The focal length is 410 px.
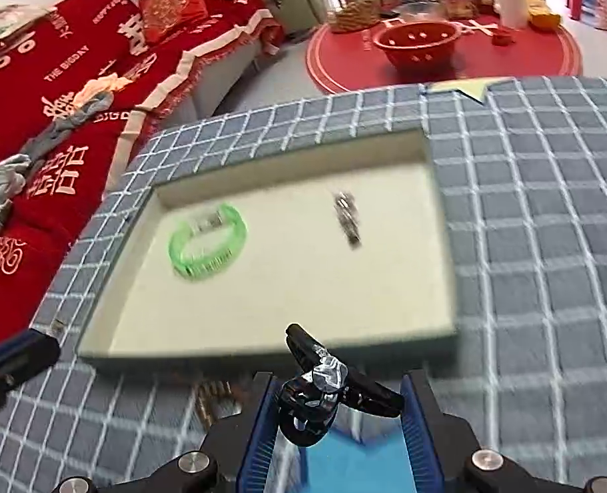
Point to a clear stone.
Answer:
(326, 382)

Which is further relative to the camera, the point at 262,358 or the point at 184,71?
the point at 184,71

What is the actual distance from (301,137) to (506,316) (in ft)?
1.025

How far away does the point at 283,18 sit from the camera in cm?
224.8

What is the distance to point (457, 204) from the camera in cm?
31.3

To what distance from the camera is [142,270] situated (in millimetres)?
387

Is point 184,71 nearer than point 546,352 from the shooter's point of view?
No

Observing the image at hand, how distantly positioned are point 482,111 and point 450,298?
0.264 metres

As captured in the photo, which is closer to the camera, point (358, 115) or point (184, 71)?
point (358, 115)

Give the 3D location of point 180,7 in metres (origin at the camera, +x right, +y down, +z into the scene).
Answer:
(-0.673, -1.283, 1.860)

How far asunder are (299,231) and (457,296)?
0.144 m

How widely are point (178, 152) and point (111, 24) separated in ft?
6.124

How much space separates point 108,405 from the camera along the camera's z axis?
0.943ft

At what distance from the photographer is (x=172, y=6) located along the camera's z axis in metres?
1.867

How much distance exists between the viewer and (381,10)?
1073mm

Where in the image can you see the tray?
[438, 227]

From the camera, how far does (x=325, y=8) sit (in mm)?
2275

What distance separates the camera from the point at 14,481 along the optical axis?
262 millimetres

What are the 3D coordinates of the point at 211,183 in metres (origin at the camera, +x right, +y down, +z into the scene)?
(-0.095, -0.066, 0.415)
